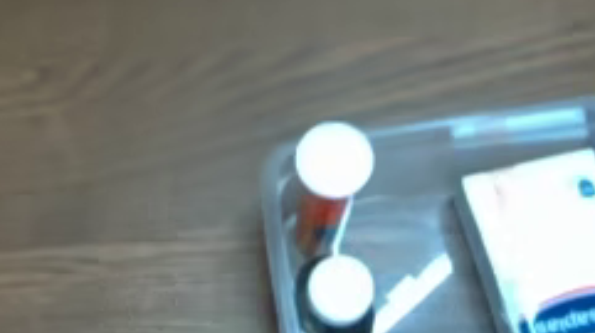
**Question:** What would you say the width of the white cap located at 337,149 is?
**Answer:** 34 mm

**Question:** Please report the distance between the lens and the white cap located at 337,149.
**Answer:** 360 mm

